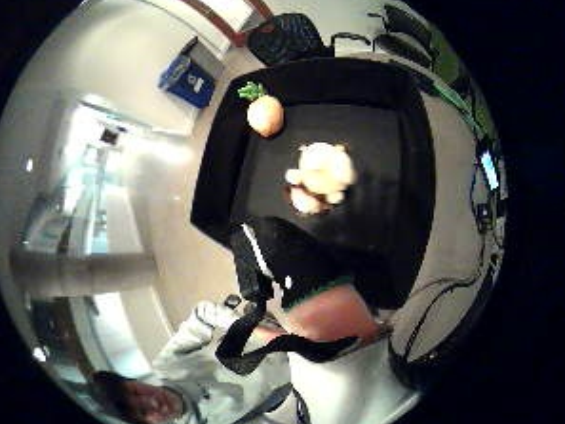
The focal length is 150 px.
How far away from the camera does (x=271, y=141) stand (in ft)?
1.144

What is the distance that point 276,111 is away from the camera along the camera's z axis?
0.293m

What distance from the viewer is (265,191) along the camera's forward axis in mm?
346

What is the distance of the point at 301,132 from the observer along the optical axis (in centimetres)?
31.5

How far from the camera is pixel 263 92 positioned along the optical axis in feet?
0.937

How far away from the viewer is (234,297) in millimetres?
512

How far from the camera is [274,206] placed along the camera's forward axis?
1.090 ft

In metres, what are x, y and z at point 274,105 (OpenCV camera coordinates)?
(-0.009, -0.244, 0.290)

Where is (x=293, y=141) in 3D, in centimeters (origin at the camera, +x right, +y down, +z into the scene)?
(3.0, -16.2, 32.2)

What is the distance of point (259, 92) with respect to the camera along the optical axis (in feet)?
0.915

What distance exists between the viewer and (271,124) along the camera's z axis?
0.296 metres

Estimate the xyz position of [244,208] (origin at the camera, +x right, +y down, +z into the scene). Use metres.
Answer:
(-0.096, -0.010, 0.369)

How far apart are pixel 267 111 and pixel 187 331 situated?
0.760 meters
